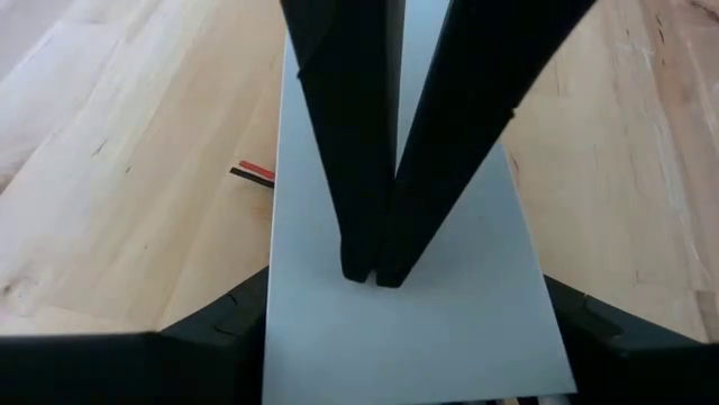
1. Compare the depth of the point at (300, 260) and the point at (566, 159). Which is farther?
The point at (566, 159)
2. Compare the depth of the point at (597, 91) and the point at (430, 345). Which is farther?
The point at (597, 91)
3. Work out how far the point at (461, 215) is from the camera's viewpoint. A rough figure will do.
0.08 m
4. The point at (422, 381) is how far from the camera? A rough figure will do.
0.06 m
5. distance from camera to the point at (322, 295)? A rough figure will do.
0.07 m
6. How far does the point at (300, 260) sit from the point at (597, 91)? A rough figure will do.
0.17 m
